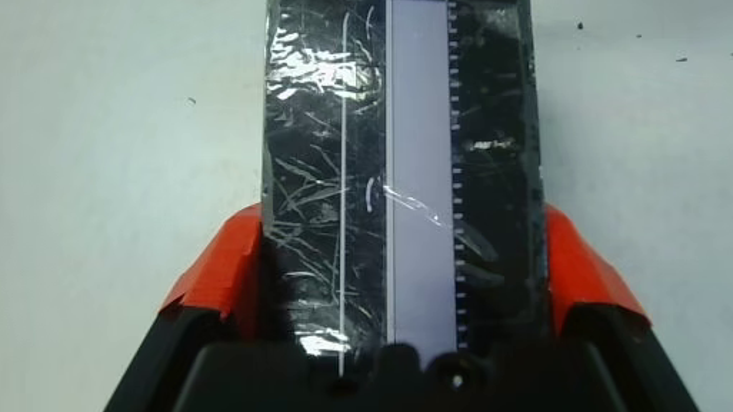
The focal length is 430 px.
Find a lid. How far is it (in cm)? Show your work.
Position in the image: (395, 133)
Opposite edges: (265, 158), (536, 138)
Apparent size = √((536 - 265)² + (158 - 138)²) = 272 px
True size ≈ 6.2 cm
Distance = focal length · true size / apparent size = 430 · 6.2 / 272 = 9.8 cm
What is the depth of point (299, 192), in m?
0.099
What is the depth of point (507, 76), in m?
0.098
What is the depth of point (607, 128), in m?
0.120
